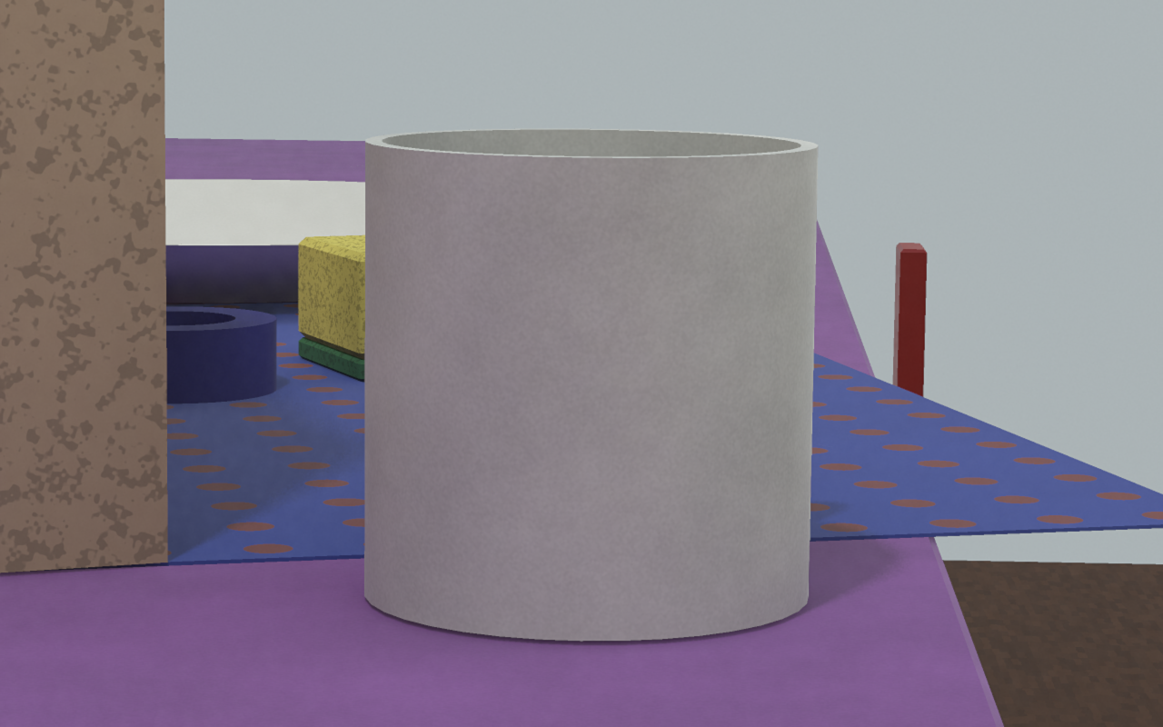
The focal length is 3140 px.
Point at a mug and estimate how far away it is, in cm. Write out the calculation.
Location: (589, 380)
Edges: (365, 381), (813, 387)
Apparent span = √((813 - 365)² + (387 - 381)²) = 448 px
Actual span ≈ 8.0 cm
Distance = focal length · actual span / apparent span = 3140 · 8.0 / 448 = 56.1 cm
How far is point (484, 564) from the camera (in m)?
0.544
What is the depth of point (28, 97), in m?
0.584
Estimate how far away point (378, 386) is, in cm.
56.1
